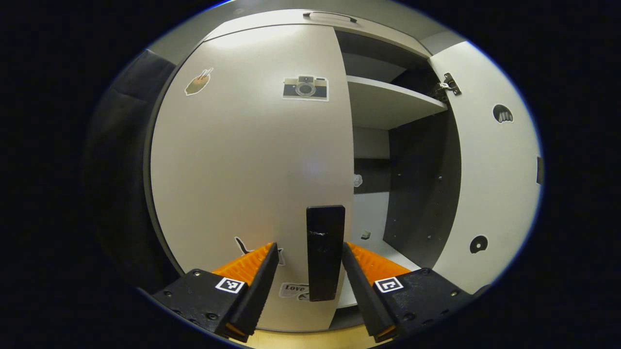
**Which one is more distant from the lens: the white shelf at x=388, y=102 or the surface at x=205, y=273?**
the white shelf at x=388, y=102

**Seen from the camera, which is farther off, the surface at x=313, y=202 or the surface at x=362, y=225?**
the surface at x=362, y=225

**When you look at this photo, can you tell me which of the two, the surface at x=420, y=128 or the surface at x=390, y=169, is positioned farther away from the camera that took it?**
the surface at x=390, y=169

